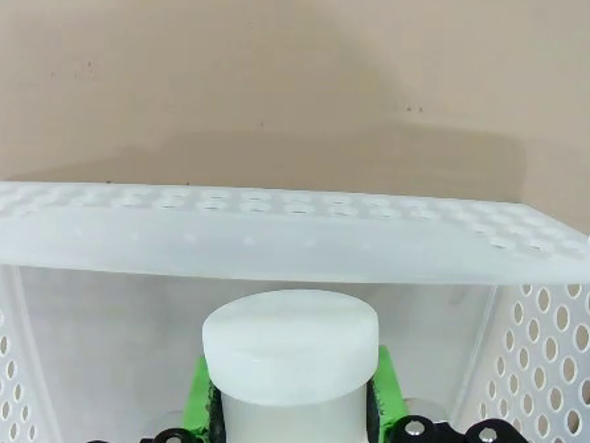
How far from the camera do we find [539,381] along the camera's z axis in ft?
0.465

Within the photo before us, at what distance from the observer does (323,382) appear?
119mm

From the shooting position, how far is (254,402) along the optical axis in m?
0.120

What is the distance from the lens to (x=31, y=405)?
170mm

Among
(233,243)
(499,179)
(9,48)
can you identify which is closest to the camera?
(233,243)

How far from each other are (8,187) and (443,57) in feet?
0.466

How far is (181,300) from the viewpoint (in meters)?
0.162

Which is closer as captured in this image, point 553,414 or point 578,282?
point 578,282

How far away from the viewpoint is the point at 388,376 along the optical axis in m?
0.130

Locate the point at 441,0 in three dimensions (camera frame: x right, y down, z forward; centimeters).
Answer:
(4.4, -6.7, 13.0)

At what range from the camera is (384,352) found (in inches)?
5.60

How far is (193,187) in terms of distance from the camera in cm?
14.6

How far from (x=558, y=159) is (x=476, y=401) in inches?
3.99

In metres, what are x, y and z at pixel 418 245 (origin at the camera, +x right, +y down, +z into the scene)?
(0.022, 0.004, 0.082)

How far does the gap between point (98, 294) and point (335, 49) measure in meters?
0.114

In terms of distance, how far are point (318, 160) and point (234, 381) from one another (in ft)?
0.229

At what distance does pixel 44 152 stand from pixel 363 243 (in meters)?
0.114

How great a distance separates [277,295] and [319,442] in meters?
0.045

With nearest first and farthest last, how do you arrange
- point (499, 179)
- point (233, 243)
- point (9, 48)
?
point (233, 243)
point (9, 48)
point (499, 179)

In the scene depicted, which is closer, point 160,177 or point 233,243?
point 233,243

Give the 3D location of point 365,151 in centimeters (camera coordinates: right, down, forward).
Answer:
(2.2, -2.2, 14.6)

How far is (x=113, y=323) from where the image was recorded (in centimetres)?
16.4

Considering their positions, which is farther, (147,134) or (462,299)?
(462,299)
